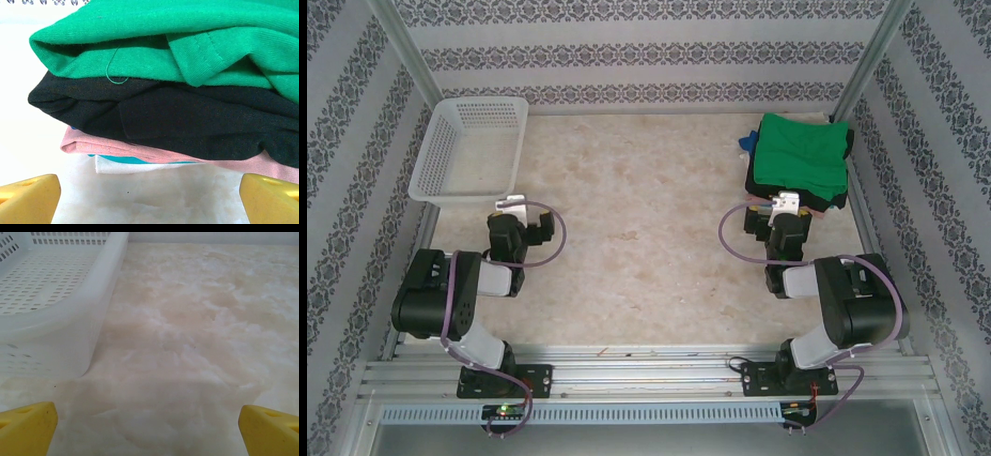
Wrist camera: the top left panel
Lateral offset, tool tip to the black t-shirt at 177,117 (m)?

0.016m right to line up with the black t-shirt at 177,117.

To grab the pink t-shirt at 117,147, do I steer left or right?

That's left.

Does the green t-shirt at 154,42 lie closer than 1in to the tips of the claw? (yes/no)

no

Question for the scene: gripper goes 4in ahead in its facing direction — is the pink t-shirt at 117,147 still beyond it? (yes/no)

no

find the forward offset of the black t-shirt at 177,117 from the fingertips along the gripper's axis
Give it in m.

About 0.025m.

